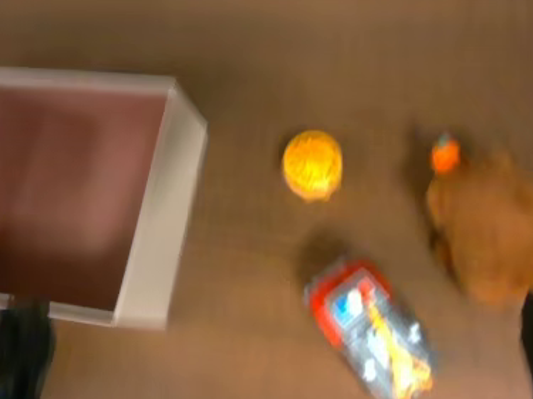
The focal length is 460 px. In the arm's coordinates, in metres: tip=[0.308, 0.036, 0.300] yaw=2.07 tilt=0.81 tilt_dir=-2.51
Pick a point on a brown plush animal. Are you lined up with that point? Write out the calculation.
Brown plush animal: pixel (510, 236)
Going straight down, the gripper lands at: (325, 326)
Offset right in the image ≈ 0.128 m
Offset up in the image ≈ 0.058 m
Image right, in the arm's axes = (cos(yaw), sin(yaw)) = (cos(2.07), sin(2.07)) = (-0.479, 0.878)
Image up, in the arm's axes = (-sin(yaw), cos(yaw)) = (-0.878, -0.479)
Move = offset right × image right + offset up × image up = 0.128 × (-0.479, 0.878) + 0.058 × (-0.878, -0.479) = (-0.112, 0.085) m
Target = tip + move = (0.308, 0.036) + (-0.112, 0.085) = (0.196, 0.121) m
Distance to move = √((-0.112)² + 0.085²) = 0.141 m
Lined up (within 0.02 m)? 0.141 ≥ 0.02, so no
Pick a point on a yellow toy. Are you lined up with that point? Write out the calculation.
Yellow toy: pixel (311, 159)
Going straight down, the gripper lands at: (325, 326)
Offset right in the image ≈ -0.008 m
Offset up in the image ≈ 0.139 m
Image right, in the arm's axes = (cos(yaw), sin(yaw)) = (cos(2.07), sin(2.07)) = (-0.479, 0.878)
Image up, in the arm's axes = (-sin(yaw), cos(yaw)) = (-0.878, -0.479)
Move = offset right × image right + offset up × image up = -0.008 × (-0.479, 0.878) + 0.139 × (-0.878, -0.479) = (-0.118, -0.074) m
Target = tip + move = (0.308, 0.036) + (-0.118, -0.074) = (0.190, -0.038) m
Distance to move = √((-0.118)² + (-0.074)²) = 0.139 m
Lined up (within 0.02 m)? 0.139 ≥ 0.02, so no
